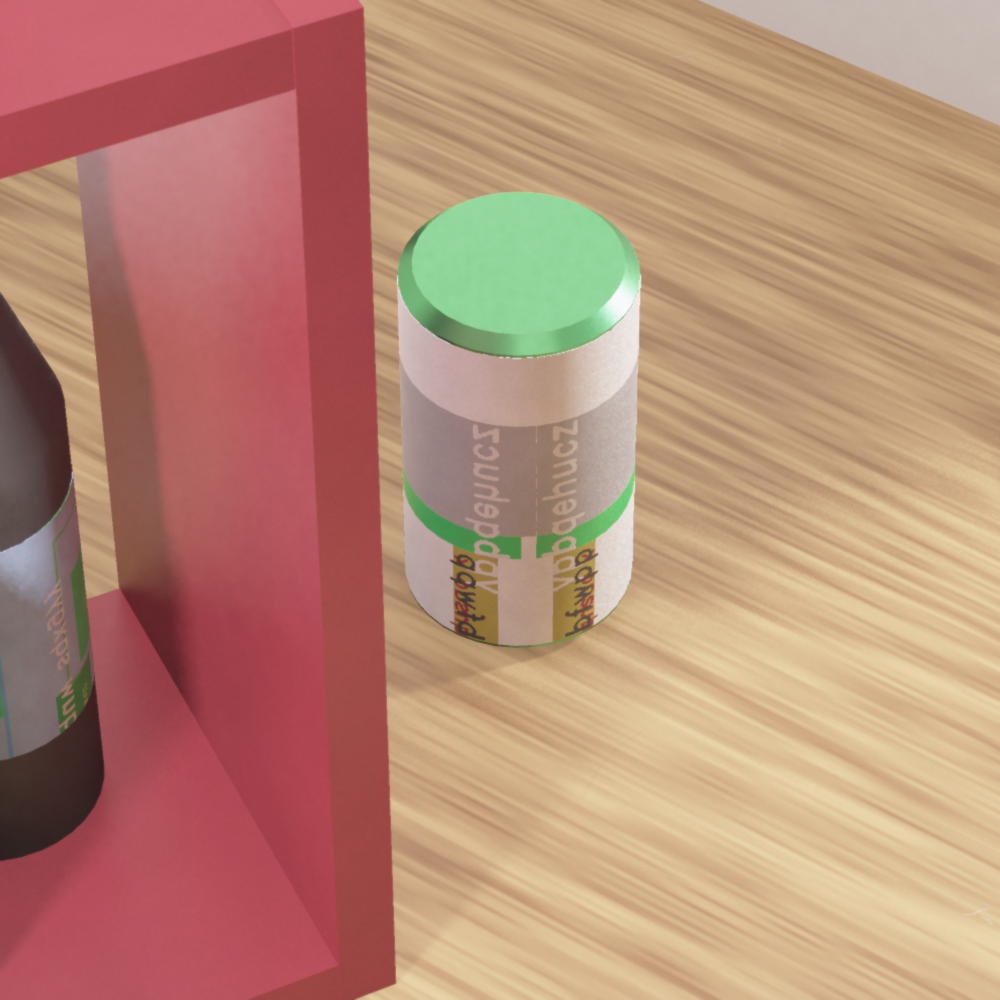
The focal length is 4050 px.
Distance to point x=903, y=136 exceeds distance to point x=451, y=286 by how much? Measure in inches. Number only.
Answer:
9.2
Guess how far the can at pixel x=518, y=417 is from the lens. Measure in inches. Number only.
Answer:
43.1
is point x=567, y=89 further away than 100 inches from cam
(Y/N)
Answer:
N.
Tell me the distance from the viewpoint to point x=797, y=981. Measure in inches. Number only.
Answer:
42.4
What distance separates point x=158, y=904 from the camera? Measure in inches. Number only.
Answer:
42.4
Depth reading at point x=440, y=521? Measure in inches. Number only.
Answer:
44.6
